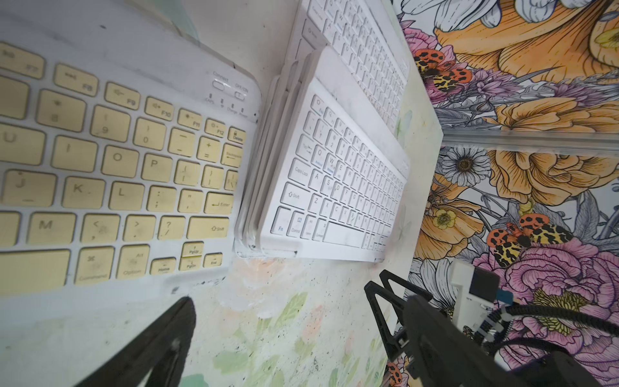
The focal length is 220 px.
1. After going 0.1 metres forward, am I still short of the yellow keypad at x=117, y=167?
Nope
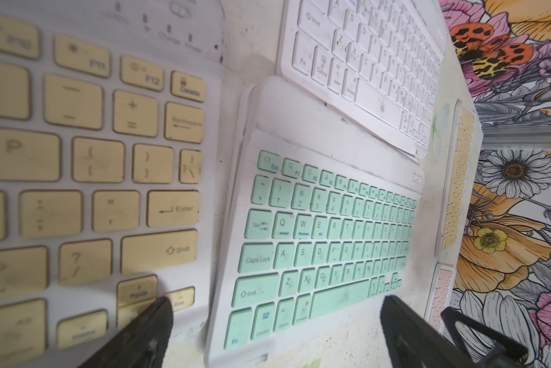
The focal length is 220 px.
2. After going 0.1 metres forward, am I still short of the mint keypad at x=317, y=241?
Nope
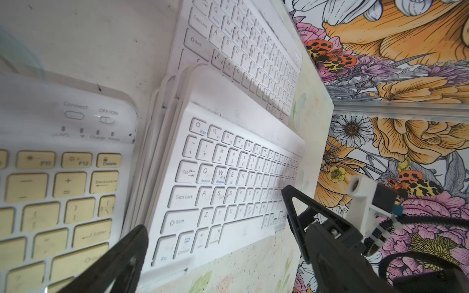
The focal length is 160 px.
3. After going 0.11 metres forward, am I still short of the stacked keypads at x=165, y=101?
Nope
